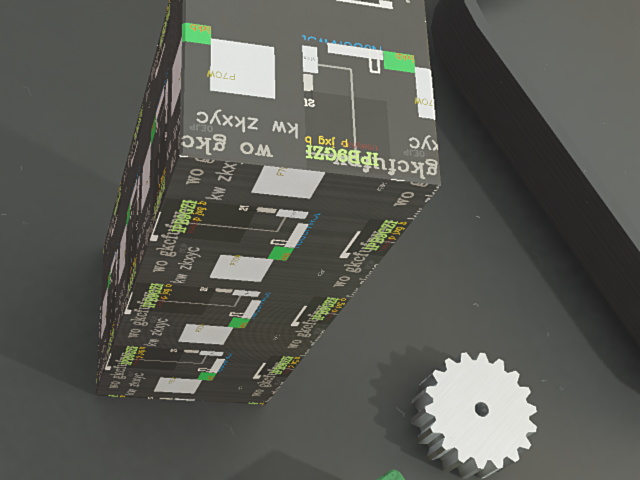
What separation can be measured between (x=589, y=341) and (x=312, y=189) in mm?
273

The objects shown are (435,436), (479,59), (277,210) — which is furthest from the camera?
(479,59)

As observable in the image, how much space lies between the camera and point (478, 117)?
572mm

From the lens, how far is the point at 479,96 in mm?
565

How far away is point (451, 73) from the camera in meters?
0.576

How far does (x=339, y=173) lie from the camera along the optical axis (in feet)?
0.964

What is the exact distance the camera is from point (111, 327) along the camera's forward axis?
41.6 centimetres

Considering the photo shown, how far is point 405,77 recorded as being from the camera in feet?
1.026

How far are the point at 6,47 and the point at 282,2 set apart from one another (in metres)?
0.242

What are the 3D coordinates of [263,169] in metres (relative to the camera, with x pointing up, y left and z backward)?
(0.018, 0.015, -0.290)

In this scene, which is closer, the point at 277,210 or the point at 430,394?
the point at 277,210

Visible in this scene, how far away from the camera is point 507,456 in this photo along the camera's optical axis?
475 millimetres

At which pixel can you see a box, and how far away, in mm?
(261,189), 300 mm

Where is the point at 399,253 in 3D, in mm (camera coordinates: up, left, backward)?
(-6, -37, -524)

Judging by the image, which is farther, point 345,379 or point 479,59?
point 479,59

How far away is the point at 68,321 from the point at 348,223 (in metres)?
0.187

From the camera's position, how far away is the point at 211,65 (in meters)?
0.296

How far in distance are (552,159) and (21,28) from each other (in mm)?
257
